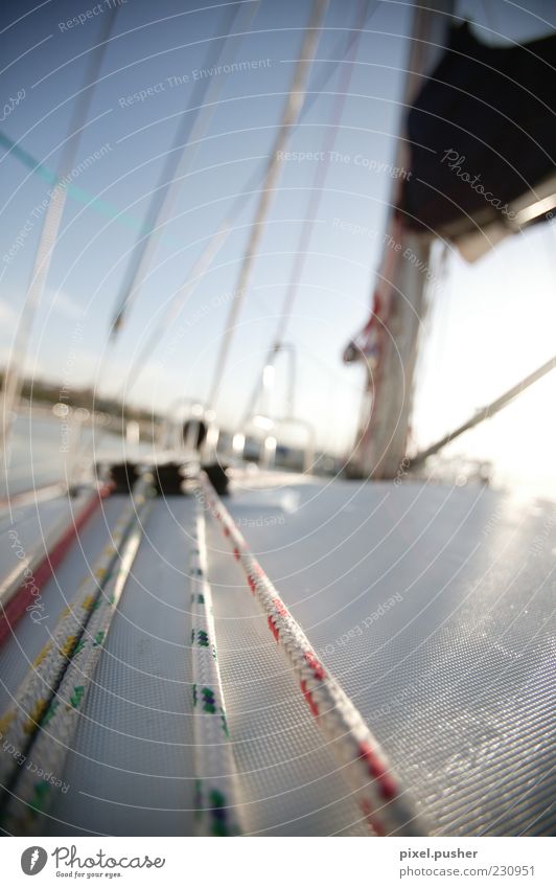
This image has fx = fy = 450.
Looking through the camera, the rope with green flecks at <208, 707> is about 43 cm away.
